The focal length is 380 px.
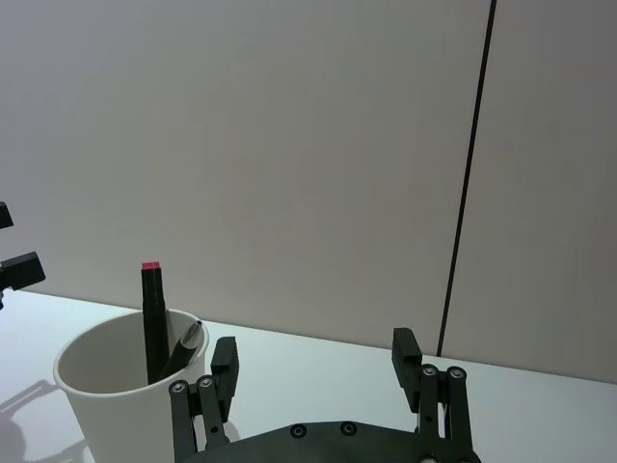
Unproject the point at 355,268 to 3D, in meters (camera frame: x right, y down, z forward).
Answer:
(0.053, 0.039, 0.401)

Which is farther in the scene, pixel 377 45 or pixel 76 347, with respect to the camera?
pixel 377 45

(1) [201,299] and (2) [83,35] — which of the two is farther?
(1) [201,299]

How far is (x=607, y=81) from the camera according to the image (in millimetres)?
280

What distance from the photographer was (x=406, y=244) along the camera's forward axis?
37.4 centimetres

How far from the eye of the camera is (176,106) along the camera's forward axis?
383mm

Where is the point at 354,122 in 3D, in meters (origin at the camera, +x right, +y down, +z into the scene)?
(0.044, -0.098, 0.342)

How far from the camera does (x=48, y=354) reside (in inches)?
16.37

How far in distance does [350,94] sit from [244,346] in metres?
0.287

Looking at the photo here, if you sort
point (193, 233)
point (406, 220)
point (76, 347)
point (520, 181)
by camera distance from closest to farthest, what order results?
point (76, 347) < point (520, 181) < point (406, 220) < point (193, 233)

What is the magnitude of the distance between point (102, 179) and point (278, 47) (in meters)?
0.262

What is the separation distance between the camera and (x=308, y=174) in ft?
1.226

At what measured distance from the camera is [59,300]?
1.644 feet

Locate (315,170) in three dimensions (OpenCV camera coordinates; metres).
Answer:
(0.010, -0.060, 0.370)

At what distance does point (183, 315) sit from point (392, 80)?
25.3 centimetres

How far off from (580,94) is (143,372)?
39.4cm

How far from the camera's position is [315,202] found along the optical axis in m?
0.383

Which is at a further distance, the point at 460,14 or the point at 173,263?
the point at 173,263

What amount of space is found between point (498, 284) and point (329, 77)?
0.251 metres

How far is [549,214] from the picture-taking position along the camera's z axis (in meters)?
0.327

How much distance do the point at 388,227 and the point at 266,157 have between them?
0.139 m

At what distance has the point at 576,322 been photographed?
35.8 centimetres

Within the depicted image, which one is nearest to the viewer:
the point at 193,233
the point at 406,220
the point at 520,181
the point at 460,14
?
the point at 460,14
